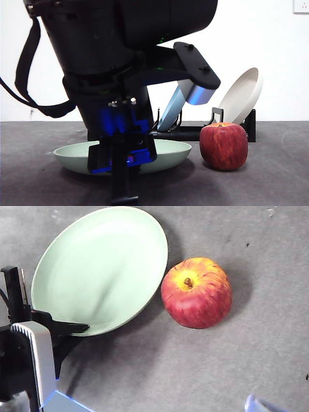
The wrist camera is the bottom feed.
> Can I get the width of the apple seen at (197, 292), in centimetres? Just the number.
6.8
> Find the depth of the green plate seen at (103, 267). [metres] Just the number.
0.452
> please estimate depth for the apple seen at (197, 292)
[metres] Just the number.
0.310
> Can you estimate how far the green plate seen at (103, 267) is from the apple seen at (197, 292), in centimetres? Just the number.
18.8
